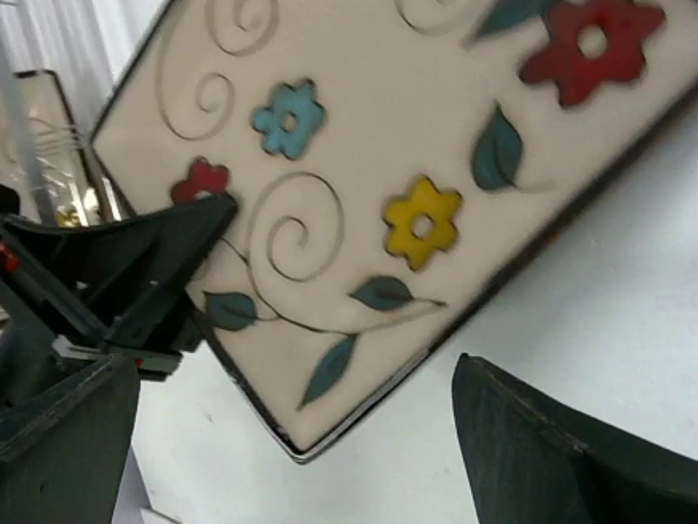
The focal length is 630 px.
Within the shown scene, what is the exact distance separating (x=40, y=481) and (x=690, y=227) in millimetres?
200

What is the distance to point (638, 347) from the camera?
0.232 metres

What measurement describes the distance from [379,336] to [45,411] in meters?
0.149

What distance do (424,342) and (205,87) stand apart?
15.6 centimetres

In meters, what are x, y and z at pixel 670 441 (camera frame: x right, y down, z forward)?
(0.114, 0.064, 0.231)

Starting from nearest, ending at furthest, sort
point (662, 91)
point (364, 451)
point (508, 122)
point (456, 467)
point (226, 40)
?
point (662, 91)
point (508, 122)
point (226, 40)
point (456, 467)
point (364, 451)

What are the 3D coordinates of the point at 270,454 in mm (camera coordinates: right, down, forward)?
(-62, 151, 485)

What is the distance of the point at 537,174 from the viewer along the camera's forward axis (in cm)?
20.8

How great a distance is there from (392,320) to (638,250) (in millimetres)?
87

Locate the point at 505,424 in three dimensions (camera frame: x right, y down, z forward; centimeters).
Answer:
(2.7, 2.8, 11.2)

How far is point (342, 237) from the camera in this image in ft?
0.815

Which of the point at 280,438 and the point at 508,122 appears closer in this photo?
the point at 508,122

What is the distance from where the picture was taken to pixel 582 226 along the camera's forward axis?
0.780 ft

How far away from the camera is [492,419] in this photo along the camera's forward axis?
0.120m

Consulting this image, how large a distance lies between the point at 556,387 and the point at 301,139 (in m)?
0.146

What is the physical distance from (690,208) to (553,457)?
5.78 inches

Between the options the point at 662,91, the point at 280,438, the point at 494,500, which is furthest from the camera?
the point at 280,438

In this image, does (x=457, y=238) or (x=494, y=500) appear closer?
(x=494, y=500)

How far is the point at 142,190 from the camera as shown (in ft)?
1.002

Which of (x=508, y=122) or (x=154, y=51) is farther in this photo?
(x=154, y=51)

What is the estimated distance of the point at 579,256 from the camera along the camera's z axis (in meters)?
0.241

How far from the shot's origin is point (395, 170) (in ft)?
0.777

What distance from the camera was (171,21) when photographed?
295 millimetres
